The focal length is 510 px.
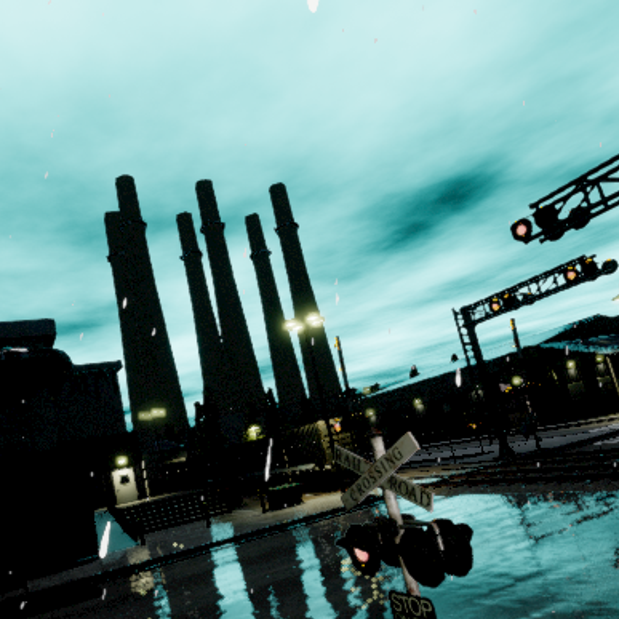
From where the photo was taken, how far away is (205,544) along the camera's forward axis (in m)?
18.0

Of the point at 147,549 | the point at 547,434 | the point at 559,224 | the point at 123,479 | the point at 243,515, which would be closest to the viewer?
the point at 559,224

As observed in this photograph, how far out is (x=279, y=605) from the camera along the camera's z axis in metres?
10.1

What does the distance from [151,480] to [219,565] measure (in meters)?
22.0

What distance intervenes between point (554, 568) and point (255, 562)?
8.39m

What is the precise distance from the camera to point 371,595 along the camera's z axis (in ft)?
32.2

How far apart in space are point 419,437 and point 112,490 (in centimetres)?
4396

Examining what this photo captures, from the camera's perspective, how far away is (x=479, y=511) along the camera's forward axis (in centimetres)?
1685

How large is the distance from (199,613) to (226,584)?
2.27 m

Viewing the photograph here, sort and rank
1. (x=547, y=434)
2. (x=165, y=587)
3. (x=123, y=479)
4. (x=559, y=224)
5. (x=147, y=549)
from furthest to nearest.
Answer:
(x=547, y=434) > (x=123, y=479) > (x=147, y=549) > (x=559, y=224) > (x=165, y=587)

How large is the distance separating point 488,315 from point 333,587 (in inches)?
876

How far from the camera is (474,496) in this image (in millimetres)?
19909

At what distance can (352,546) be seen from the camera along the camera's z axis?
396 cm

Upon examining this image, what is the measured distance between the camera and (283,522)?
65.9 ft

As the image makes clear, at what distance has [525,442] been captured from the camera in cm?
3830

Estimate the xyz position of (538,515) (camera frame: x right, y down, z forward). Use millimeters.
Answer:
(6185, 5877, 14670)

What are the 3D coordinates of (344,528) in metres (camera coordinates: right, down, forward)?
(1.18, 8.01, 17.86)

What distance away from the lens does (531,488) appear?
1905 centimetres

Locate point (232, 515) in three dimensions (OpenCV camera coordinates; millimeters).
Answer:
(-4275, 11507, 26476)

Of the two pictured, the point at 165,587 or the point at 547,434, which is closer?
the point at 165,587

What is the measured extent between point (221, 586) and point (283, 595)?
2.61 meters

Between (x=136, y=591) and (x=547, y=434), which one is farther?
(x=547, y=434)
